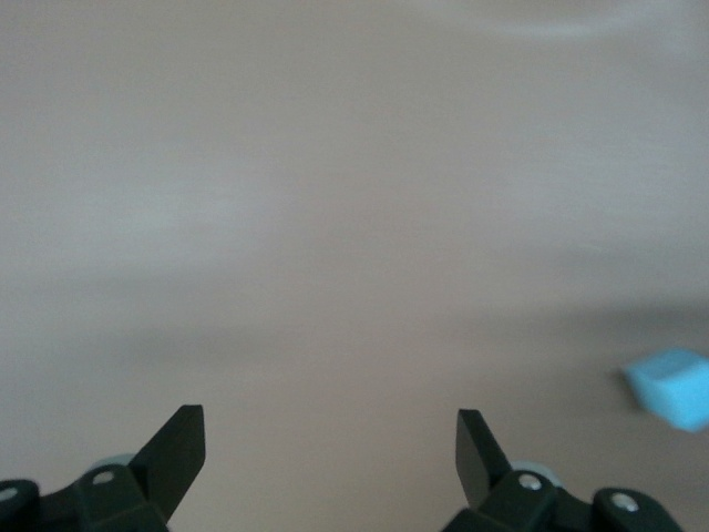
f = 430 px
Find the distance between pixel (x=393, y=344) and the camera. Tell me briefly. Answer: The depth of pixel (x=393, y=344) is 0.524 m.
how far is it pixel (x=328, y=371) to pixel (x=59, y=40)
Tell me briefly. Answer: Between pixel (x=328, y=371) and pixel (x=59, y=40), the distance is 0.523 m.
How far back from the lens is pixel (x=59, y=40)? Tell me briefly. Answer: Seen from the camera, pixel (x=59, y=40) lies at a depth of 0.521 m.
